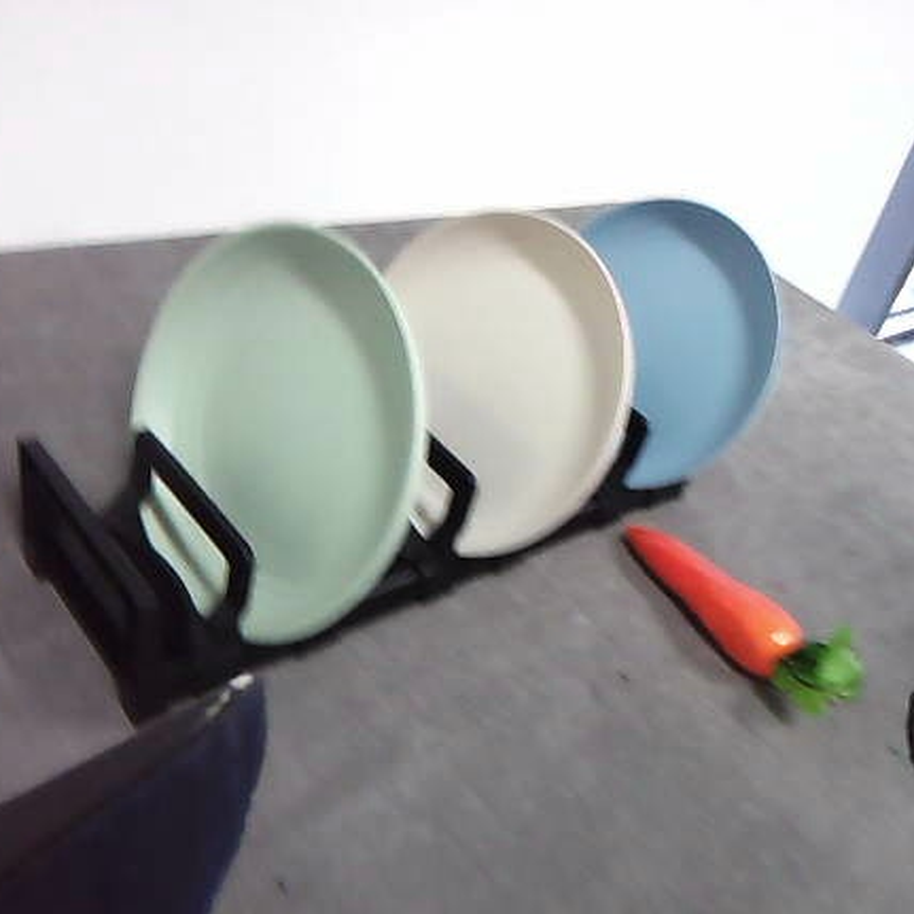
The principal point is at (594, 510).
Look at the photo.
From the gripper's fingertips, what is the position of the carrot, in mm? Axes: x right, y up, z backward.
(89, -41, -437)
